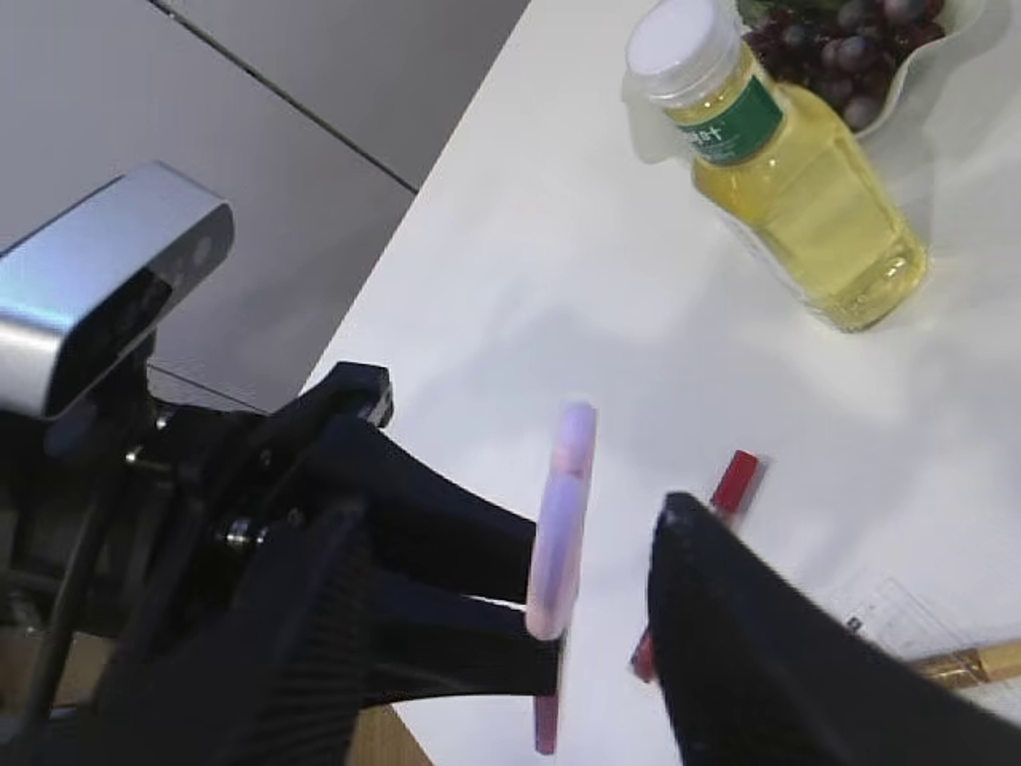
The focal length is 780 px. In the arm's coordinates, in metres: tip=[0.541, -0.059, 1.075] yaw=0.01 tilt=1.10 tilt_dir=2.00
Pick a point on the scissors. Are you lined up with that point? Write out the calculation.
Scissors: at (560, 513)
Where the gripper would land if it went straight down: (948, 692)
Offset right in the image ≈ -0.009 m
Offset up in the image ≈ 0.009 m
Image right, in the arm's axes = (cos(yaw), sin(yaw)) = (cos(0.01), sin(0.01)) = (1.000, 0.010)
Image up, in the arm's axes = (-sin(yaw), cos(yaw)) = (-0.010, 1.000)
Move = offset right × image right + offset up × image up = -0.009 × (1.000, 0.010) + 0.009 × (-0.010, 1.000) = (-0.009, 0.009) m
Target = tip + move = (0.541, -0.059) + (-0.009, 0.009) = (0.532, -0.050) m
Length of the move = √((-0.009)² + 0.009²) = 0.013 m
Lined up (within 0.02 m)? 0.013 < 0.02, so yes
